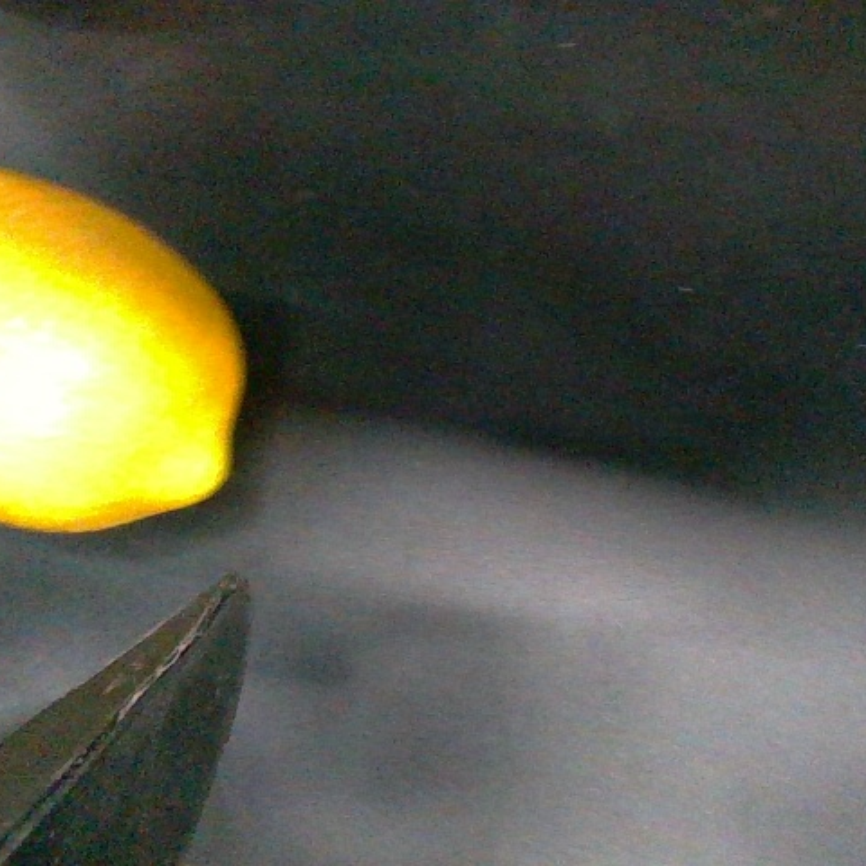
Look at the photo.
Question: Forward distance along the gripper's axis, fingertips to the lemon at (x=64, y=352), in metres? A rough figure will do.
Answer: 0.05 metres

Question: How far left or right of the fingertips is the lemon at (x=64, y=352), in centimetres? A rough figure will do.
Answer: left 9 centimetres

